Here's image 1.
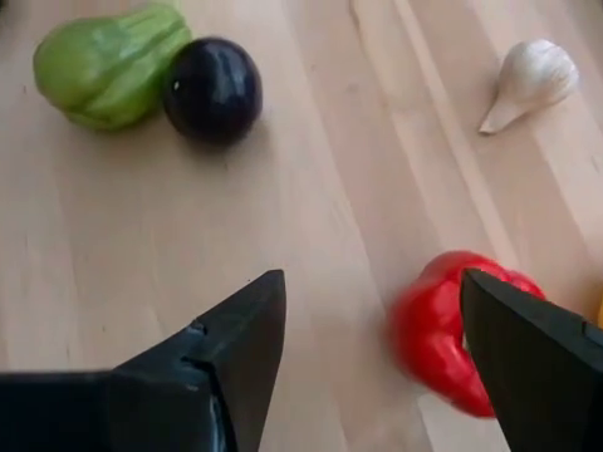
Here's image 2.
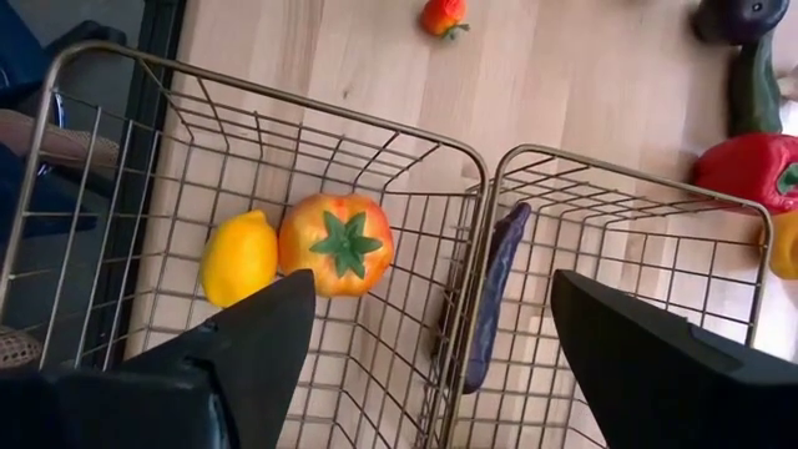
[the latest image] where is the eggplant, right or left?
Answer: right
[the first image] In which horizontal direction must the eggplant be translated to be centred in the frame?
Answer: right
